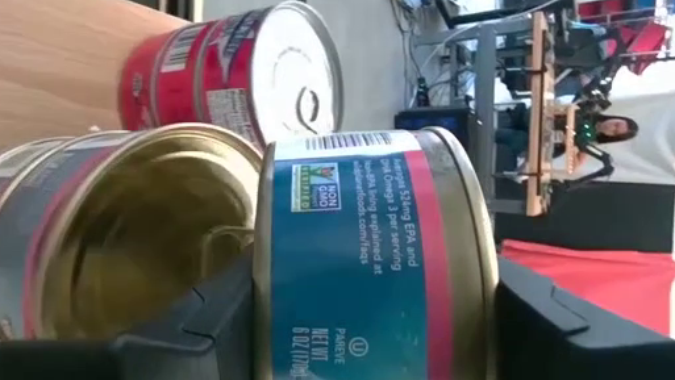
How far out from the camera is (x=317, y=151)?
94 mm

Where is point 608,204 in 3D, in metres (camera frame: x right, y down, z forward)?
(2.352, 0.123, 3.765)

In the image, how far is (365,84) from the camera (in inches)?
96.20

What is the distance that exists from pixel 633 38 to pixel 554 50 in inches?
38.57

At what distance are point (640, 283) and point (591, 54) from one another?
84.35 inches

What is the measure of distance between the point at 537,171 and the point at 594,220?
1662 millimetres

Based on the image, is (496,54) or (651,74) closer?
(496,54)

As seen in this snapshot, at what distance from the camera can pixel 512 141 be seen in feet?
10.21

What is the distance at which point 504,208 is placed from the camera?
2.84 m

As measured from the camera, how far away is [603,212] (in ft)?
12.47

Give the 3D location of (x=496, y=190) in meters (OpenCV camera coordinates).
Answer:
(1.108, -0.002, 3.015)

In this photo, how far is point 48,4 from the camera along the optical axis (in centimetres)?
19.9

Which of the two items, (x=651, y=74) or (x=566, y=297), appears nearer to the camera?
(x=566, y=297)

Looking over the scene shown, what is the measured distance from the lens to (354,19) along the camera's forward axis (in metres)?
2.31

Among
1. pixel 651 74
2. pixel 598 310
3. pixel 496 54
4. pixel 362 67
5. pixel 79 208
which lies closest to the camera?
pixel 598 310

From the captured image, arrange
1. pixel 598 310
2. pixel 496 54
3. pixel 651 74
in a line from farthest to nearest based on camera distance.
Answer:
pixel 651 74, pixel 496 54, pixel 598 310

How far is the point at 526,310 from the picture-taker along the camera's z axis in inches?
2.72

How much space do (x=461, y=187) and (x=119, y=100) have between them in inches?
8.20

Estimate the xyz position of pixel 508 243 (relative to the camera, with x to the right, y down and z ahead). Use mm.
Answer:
(1693, 532, 4301)

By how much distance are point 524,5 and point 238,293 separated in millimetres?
3286

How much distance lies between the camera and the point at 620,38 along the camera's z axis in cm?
338.1

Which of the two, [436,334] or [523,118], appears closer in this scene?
[436,334]
